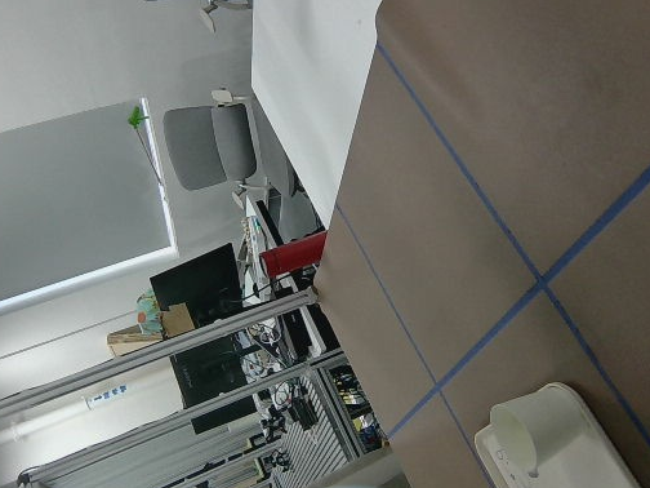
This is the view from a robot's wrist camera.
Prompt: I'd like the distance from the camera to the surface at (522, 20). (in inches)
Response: 22.3 in

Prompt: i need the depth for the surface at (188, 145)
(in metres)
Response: 3.066 m

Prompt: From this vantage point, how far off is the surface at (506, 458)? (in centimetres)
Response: 87.3 cm

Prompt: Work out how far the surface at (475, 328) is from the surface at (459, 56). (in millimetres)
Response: 374 mm

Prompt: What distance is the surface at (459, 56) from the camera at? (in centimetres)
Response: 67.2 cm

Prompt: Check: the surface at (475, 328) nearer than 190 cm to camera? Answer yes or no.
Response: yes

